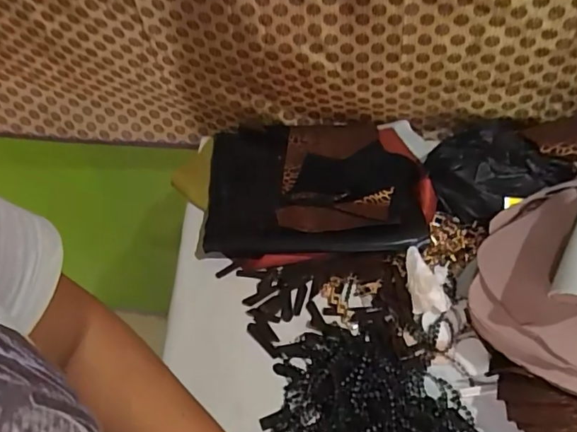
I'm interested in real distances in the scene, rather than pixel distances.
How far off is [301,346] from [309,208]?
0.531 ft

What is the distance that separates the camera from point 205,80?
66.3cm

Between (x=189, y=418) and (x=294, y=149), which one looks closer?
(x=189, y=418)

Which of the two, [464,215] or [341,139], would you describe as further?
[341,139]

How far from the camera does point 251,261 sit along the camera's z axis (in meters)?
0.563

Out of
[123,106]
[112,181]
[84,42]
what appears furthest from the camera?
[112,181]

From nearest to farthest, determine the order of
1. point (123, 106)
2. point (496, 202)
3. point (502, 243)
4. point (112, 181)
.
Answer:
point (502, 243)
point (496, 202)
point (123, 106)
point (112, 181)

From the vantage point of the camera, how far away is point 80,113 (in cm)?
75.9

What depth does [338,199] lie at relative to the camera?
0.589m

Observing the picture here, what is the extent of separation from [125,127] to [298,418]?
20.60 inches

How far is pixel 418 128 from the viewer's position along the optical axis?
2.370ft

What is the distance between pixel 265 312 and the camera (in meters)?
0.523

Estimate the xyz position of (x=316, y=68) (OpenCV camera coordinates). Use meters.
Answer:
(0.033, -0.183, 0.615)

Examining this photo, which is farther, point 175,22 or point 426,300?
point 175,22

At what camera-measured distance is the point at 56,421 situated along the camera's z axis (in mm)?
189

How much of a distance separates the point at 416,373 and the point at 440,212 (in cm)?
18.8

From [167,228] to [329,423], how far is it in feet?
2.040

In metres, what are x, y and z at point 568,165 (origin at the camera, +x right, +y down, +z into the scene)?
(0.293, -0.053, 0.551)

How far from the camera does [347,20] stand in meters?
0.557

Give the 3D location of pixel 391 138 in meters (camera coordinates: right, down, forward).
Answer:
(0.133, -0.102, 0.658)

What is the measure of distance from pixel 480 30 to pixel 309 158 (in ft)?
0.778

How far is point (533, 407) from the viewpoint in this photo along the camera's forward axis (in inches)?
17.09

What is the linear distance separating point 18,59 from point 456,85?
1.963ft
